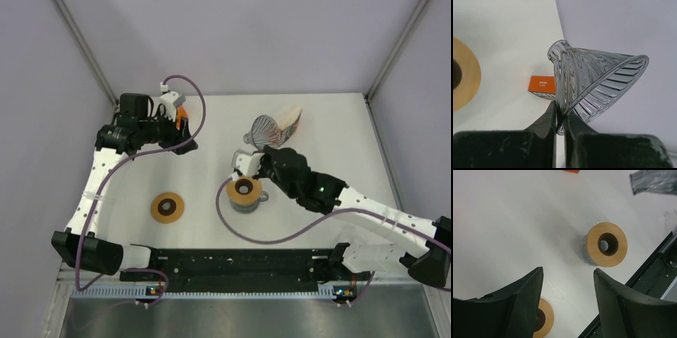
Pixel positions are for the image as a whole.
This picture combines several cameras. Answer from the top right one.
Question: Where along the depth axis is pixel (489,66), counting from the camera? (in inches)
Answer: 14 in.

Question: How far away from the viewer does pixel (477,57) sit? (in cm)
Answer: 33 cm.

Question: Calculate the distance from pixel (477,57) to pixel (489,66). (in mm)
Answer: 36 mm.

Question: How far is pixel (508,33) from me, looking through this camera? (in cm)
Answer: 40 cm.

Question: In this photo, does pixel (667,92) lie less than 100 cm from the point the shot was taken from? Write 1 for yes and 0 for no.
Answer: 1

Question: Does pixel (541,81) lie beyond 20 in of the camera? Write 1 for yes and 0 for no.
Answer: 0

